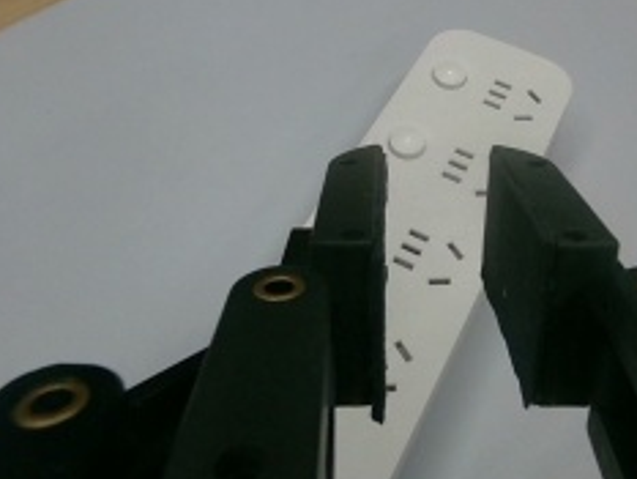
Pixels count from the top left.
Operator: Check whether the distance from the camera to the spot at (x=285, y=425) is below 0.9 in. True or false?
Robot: false
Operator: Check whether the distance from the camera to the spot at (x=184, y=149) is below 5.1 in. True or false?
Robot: false
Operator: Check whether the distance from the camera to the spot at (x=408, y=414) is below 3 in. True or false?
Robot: false
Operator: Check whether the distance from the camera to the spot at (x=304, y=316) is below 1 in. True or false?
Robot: false
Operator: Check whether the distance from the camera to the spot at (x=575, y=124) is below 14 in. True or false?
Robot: true
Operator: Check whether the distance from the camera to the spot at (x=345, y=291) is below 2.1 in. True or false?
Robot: false
